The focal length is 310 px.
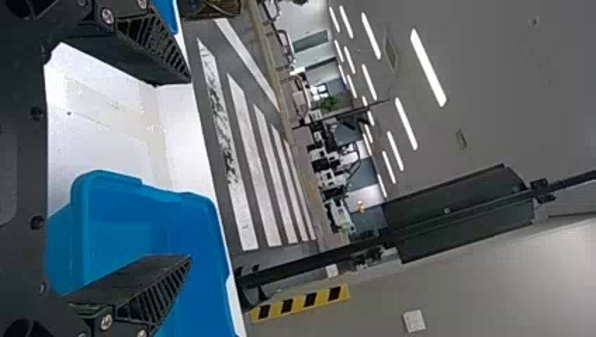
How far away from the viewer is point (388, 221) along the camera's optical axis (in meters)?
1.655

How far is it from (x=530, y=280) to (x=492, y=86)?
201.6cm

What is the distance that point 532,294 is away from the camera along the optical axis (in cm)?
202.8

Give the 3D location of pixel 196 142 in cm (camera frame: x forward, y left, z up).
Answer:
(66.6, 23.3, 5.4)

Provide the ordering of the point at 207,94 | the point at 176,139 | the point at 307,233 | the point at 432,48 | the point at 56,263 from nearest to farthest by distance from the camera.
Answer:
1. the point at 56,263
2. the point at 176,139
3. the point at 207,94
4. the point at 432,48
5. the point at 307,233

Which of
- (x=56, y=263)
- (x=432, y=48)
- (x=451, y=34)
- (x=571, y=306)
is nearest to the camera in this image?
(x=56, y=263)

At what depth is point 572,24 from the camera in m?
2.042

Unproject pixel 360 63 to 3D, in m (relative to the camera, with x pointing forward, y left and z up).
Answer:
(7.608, -1.443, 2.584)

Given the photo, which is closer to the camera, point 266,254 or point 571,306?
point 571,306

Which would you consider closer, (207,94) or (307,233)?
(207,94)

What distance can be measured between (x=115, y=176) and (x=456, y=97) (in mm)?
4501

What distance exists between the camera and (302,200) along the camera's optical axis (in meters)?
6.642

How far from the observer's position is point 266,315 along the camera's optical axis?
235.4 cm

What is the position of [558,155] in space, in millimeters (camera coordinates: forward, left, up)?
(2513, -2127, 100)

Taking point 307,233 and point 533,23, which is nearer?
point 533,23

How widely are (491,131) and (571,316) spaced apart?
2.065 meters

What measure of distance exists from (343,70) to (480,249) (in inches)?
255.21

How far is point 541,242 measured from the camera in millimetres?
2075

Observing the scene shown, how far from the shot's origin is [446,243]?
1.630 meters

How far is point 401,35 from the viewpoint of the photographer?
538.4cm

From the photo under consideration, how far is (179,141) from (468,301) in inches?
89.33

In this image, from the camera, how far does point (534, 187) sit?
4.850 feet

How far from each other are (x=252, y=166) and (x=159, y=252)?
333.1 cm
